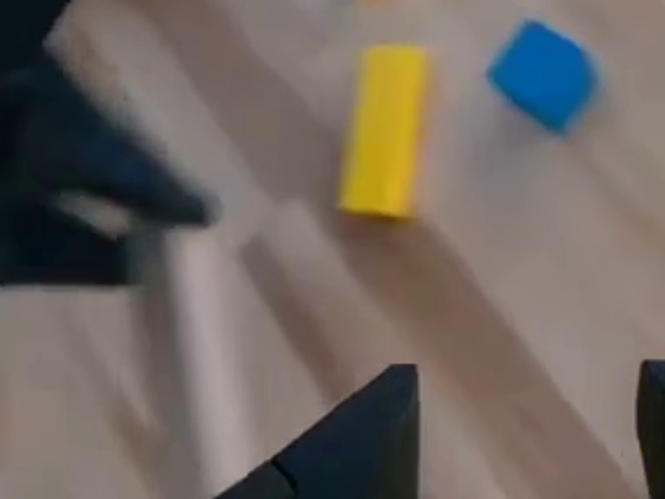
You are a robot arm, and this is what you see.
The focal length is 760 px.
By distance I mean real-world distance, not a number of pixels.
How far do you reckon the spot at (591, 287) is from the spot at (612, 360)? No need to be exact. Don't use digits.
three centimetres
camera distance: the spot at (486, 460) less than the spot at (311, 38)? Yes or no?
yes
Estimate how far from the lens the spot at (166, 145) is. No need to be exact. Don't use digits.
forty-one centimetres
Please report how much more distance separates the camera from the spot at (236, 110) than from the spot at (591, 287). No need to be exact. Don't use digits.
ten centimetres
Estimate how far from the lens the spot at (285, 395) is. No need to be exact. Don't use digits.
thirty-five centimetres
